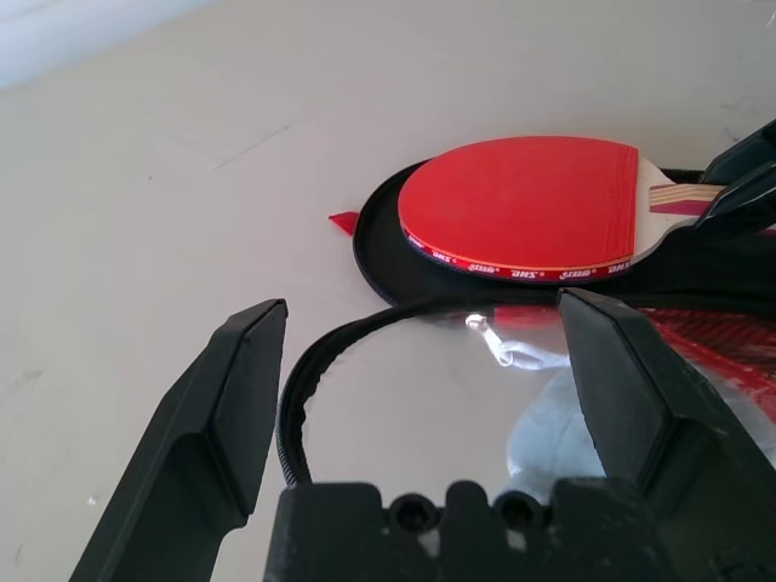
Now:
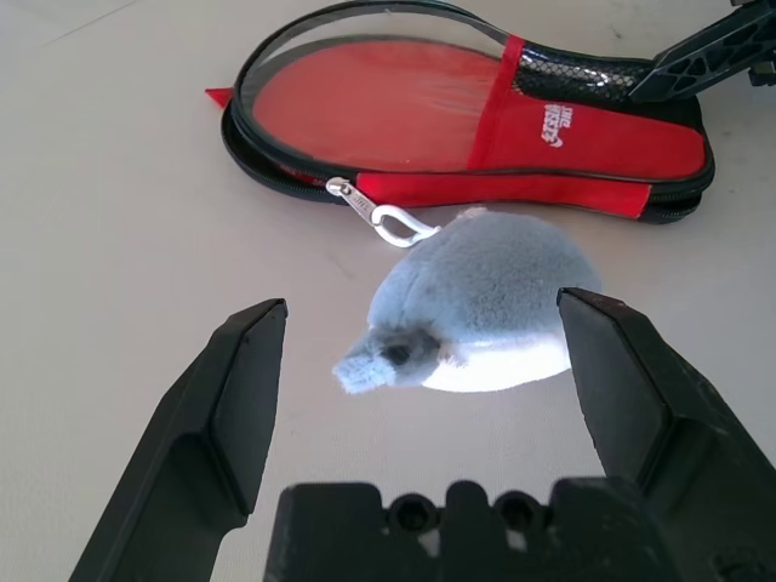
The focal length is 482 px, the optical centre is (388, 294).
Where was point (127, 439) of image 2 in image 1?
[268, 522]
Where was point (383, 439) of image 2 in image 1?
hidden
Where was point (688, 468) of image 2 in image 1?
on the gripper
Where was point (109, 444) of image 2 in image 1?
[253, 525]
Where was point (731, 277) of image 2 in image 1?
out of view
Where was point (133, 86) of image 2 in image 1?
[275, 210]
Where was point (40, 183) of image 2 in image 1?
[203, 293]
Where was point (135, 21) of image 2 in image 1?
[277, 157]
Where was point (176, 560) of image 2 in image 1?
on the gripper
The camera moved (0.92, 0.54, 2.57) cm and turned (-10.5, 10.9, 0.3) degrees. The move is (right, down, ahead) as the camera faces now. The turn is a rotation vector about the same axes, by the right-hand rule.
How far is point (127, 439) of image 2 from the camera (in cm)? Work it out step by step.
Same point in image 1: (268, 522)
Lens distortion: small
Corrected for the turn = (268, 522) rotated by (10.5, -10.9, -0.3) degrees = (177, 433)
Parallax in x = 177 - 127 = 50 px
Pixels from centre = 177 - 388 = -211 px
Depth = (focal length * move right - pixels from centre * move ahead) / parallax = (482 * 0.92 - (-211) * 2.57) / 50 = (443.44 - (-542.27)) / 50 = 985.71 / 50 = 19.7 cm
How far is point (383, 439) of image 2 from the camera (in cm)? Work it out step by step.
Same point in image 1: hidden, so can't triangulate
Depth by eye ≈ 19.6 cm
